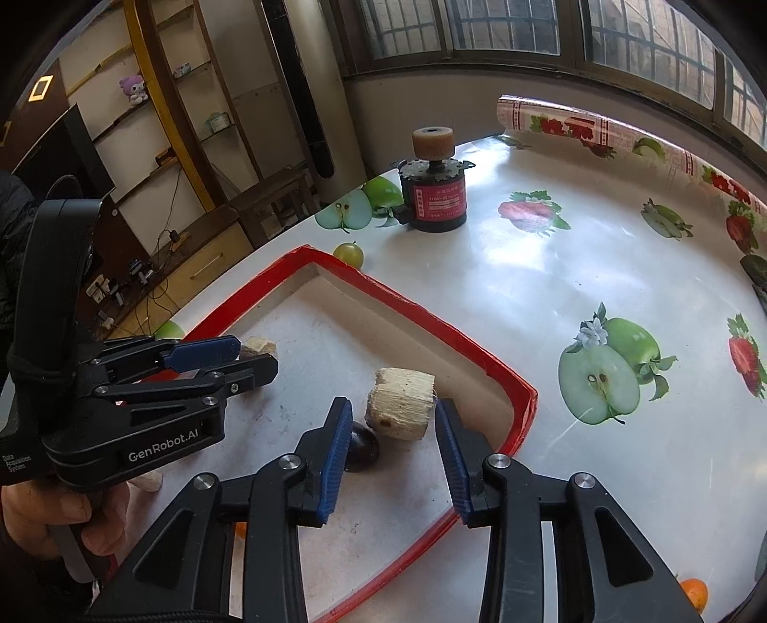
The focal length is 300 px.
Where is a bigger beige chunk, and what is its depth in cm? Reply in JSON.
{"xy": [402, 409], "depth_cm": 12.4}
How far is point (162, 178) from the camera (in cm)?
122.4
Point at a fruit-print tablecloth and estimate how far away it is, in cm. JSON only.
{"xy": [527, 297], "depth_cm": 19.2}
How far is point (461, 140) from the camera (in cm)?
125.5
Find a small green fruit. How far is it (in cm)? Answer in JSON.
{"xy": [349, 253], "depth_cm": 22.5}
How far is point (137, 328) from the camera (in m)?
1.208
